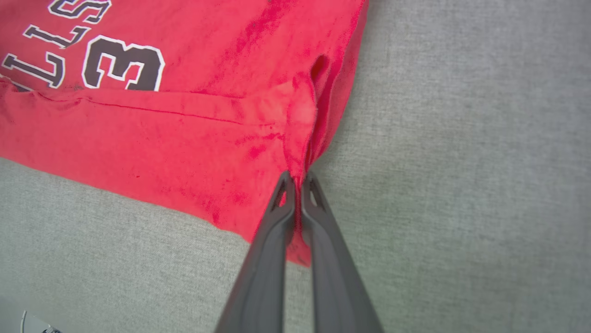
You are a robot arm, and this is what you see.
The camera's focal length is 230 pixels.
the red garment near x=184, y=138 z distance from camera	146 millimetres
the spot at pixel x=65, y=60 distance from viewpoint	181 millimetres
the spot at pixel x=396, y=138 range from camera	126 millimetres
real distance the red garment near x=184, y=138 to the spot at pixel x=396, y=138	131 millimetres
